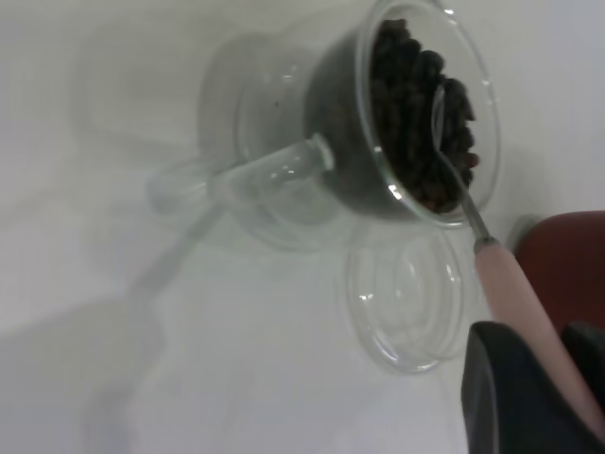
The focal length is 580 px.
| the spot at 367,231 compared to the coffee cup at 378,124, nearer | the coffee cup at 378,124 |
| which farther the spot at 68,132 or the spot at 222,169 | the spot at 222,169 |
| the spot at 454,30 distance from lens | 38.0 cm |
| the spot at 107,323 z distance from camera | 20.4 cm |
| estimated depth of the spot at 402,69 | 21.8 cm |
